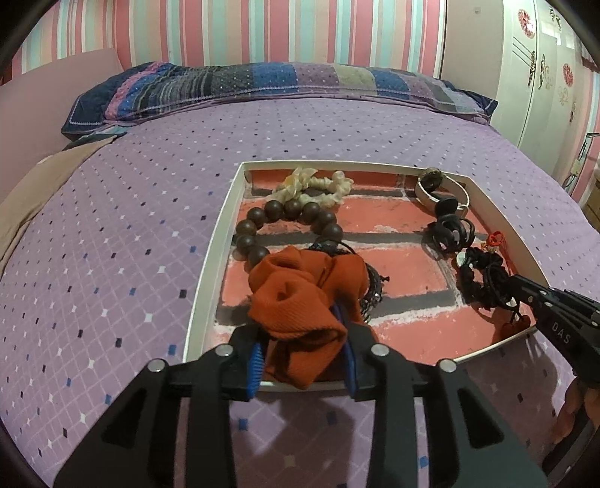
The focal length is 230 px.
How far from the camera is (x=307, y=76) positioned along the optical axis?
71.1 cm

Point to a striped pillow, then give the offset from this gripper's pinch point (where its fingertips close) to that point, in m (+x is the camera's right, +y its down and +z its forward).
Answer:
(263, 88), offset (-0.139, -0.618, 0.574)

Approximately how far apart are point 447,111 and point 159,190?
1222 mm

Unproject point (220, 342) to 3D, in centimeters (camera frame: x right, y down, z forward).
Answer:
(-5.6, 6.8, 14.6)

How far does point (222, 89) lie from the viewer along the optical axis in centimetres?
68.7

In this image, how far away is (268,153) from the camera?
358 millimetres

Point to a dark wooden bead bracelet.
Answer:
(278, 225)

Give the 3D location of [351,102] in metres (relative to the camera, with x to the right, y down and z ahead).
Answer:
(0.191, -0.533, 0.723)

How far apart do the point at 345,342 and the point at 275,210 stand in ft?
0.543

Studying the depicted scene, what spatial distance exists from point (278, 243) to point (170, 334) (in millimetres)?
126

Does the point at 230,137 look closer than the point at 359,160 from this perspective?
No

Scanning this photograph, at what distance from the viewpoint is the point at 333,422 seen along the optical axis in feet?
0.359

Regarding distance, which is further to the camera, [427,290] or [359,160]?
[359,160]

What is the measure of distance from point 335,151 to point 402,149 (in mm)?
152

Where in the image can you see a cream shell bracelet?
(311, 188)

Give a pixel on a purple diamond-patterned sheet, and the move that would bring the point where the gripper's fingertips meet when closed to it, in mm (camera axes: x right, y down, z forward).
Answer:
[113, 233], offset (-240, -51, 94)

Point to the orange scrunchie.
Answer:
(300, 297)

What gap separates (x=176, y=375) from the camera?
2.51 inches

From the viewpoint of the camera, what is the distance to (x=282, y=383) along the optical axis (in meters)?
0.102

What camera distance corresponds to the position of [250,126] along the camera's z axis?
475 mm

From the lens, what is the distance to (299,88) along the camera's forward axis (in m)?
0.721

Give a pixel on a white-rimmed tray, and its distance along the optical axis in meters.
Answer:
(210, 270), 0.161 meters

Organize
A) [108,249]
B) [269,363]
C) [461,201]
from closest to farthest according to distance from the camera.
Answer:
[269,363]
[108,249]
[461,201]
